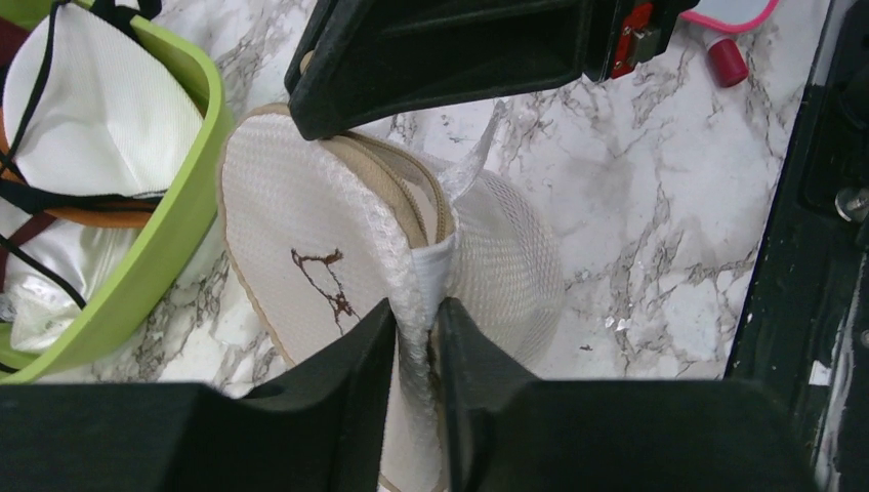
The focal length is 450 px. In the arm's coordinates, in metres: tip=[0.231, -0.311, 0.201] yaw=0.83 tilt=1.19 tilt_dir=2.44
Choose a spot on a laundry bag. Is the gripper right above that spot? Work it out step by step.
Laundry bag: pixel (363, 222)
Where the gripper would land: (416, 306)
Error right in the picture ≈ -0.012 m
Error up in the picture ≈ 0.019 m
Picture right, in the arm's axes = (cos(yaw), sin(yaw)) = (cos(0.83), sin(0.83)) = (0.675, 0.738)
Picture up, in the arm's axes = (-sin(yaw), cos(yaw)) = (-0.738, 0.675)
Move = error right × picture right + error up × picture up = -0.012 × (0.675, 0.738) + 0.019 × (-0.738, 0.675) = (-0.022, 0.004) m
New position = tip + move = (0.231, -0.311) + (-0.022, 0.004) = (0.209, -0.307) m
Distance to move = √((-0.022)² + 0.004²) = 0.022 m
Lined up (within 0.02 m)? 0.022 ≥ 0.02, so no
